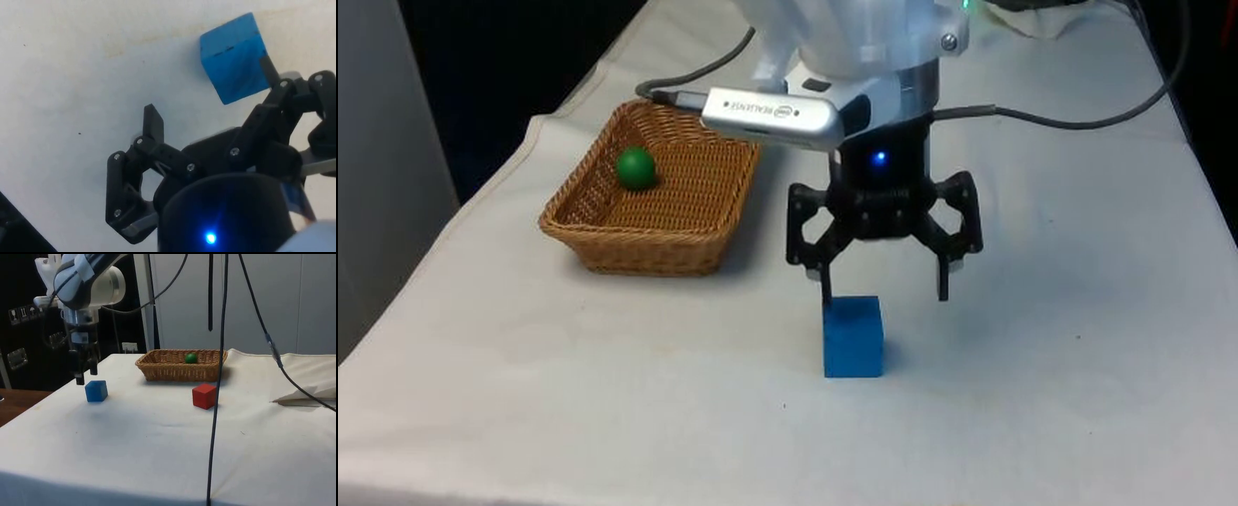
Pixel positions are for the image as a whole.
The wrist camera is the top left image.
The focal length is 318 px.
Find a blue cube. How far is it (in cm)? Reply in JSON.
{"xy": [236, 57], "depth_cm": 25.0}
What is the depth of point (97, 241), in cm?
51.9
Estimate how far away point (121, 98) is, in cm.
34.6
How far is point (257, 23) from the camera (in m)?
0.29
